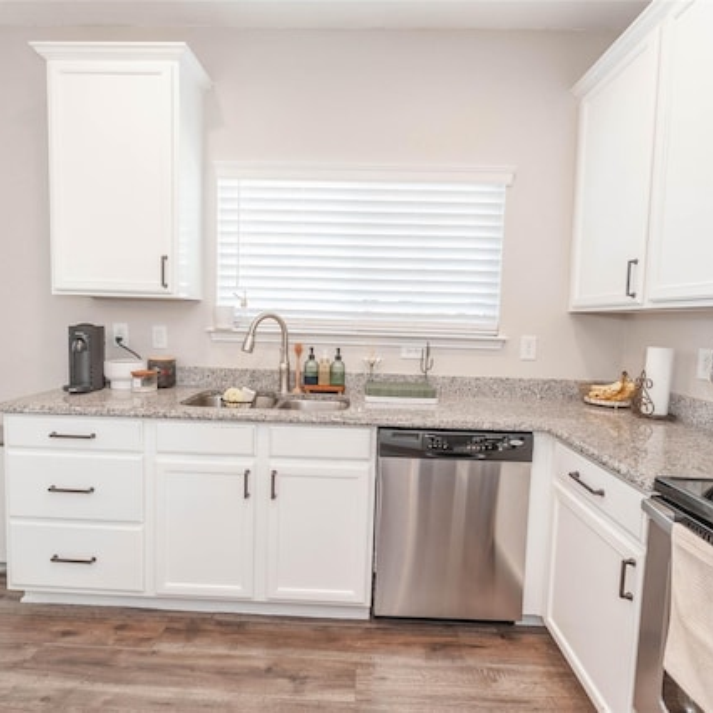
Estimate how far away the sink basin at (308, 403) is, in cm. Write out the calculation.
Edges: (276, 404), (349, 403)
Actual size parallel to the image plane ≈ 35.9 cm
Size in the image = sqrt((349 - 276)^2 + (404 - 403)^2) = 73 px
Focal length ≈ 520 px
Distance = focal length * actual size / size in the image = 520 * 35.9 / 73 = 255.7 cm
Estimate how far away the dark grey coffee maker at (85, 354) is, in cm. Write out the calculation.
Edges: (85, 322), (85, 393)
Actual size parallel to the image plane ≈ 33.5 cm
Size in the image = 393 - 322 = 71 px
Distance = focal length * actual size / size in the image = 520 * 33.5 / 71 = 245.4 cm
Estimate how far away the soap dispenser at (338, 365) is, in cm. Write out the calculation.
Edges: (338, 347), (338, 387)
Actual size parallel to the image plane ≈ 20.3 cm
Size in the image = 387 - 347 = 40 px
Distance = focal length * actual size / size in the image = 520 * 20.3 / 40 = 263.9 cm
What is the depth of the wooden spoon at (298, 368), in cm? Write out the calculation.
Edges: (298, 342), (297, 393)
Actual size parallel to the image plane ≈ 26.4 cm
Size in the image = sqrt((298 - 297)^2 + (393 - 342)^2) = 51 px
Distance = focal length * actual size / size in the image = 520 * 26.4 / 51 = 269.2 cm
